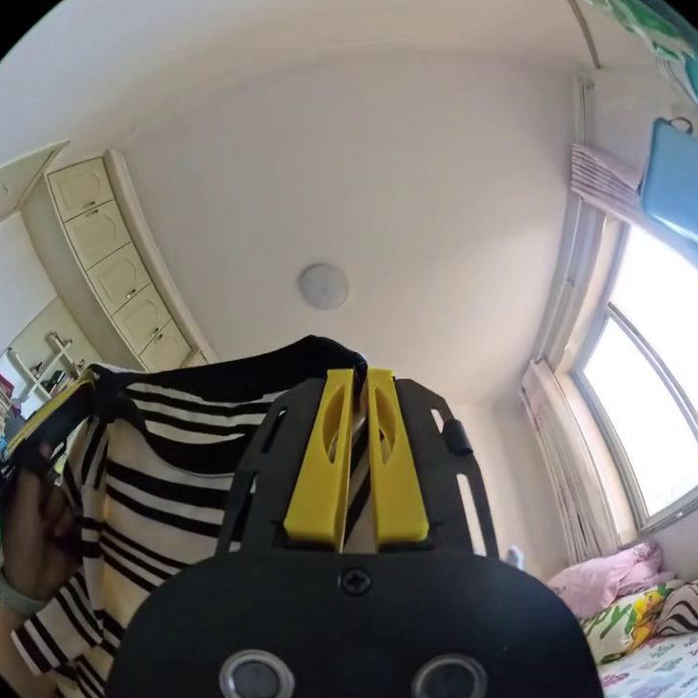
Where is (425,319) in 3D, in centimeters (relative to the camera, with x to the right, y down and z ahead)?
(62.9, -25.1, 217.8)

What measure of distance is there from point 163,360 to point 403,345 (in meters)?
2.401

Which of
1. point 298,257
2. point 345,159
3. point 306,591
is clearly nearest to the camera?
point 306,591

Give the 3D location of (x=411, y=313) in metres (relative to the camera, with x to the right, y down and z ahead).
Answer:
(0.506, -0.290, 2.139)

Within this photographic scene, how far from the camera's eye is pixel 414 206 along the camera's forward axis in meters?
1.647

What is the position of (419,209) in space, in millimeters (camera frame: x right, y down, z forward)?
(464, -949, 1658)

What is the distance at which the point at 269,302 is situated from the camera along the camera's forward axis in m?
2.119

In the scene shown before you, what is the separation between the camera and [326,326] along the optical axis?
219.7 centimetres

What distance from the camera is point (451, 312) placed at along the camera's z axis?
2153mm

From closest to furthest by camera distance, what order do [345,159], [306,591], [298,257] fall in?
1. [306,591]
2. [345,159]
3. [298,257]

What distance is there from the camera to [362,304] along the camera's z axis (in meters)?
2.075

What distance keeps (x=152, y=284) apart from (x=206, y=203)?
124.1cm

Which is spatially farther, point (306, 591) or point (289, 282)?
point (289, 282)

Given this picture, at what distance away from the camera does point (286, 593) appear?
0.124ft

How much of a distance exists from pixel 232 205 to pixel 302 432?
6.669 ft

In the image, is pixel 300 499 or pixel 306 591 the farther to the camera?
pixel 300 499

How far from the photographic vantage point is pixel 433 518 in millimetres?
56

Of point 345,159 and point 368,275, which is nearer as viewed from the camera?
point 345,159

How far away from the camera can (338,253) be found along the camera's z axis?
6.062 feet

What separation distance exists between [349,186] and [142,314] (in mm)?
2215

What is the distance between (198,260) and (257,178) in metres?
0.809

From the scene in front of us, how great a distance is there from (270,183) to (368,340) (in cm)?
142.0

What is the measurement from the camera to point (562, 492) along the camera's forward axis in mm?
1919
